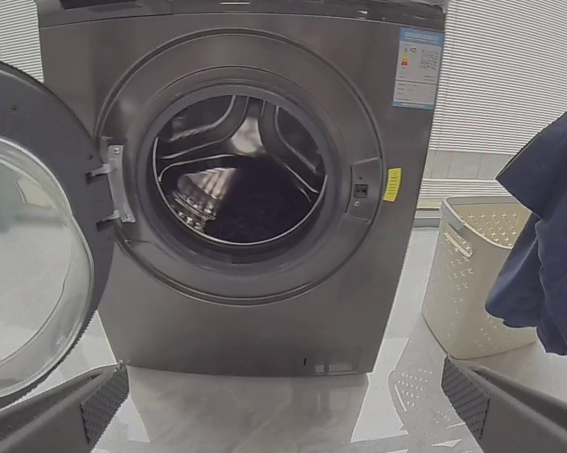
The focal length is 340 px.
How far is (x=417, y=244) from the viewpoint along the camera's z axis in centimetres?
126.4

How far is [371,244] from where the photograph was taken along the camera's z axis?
0.556 metres

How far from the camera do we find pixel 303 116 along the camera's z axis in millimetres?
450

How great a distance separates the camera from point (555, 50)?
109.8 centimetres

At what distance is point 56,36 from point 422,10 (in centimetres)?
51.3

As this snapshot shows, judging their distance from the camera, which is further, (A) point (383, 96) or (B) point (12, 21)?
(B) point (12, 21)

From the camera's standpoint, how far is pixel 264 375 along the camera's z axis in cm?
72.1

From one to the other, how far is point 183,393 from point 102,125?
1.867 ft

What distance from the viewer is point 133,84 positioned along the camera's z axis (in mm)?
421

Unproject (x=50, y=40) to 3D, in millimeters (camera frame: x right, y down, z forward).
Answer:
(-335, -261, 374)

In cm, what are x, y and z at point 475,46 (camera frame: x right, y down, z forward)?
(74.6, -68.0, 107.7)

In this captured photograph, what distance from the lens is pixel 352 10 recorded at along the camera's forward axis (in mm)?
375

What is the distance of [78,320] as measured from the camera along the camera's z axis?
1.195ft

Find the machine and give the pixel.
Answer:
(239, 143)

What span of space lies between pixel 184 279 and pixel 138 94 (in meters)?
0.326

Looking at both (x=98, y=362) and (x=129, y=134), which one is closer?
(x=129, y=134)

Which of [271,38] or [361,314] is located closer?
[271,38]

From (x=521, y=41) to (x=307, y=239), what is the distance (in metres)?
1.318
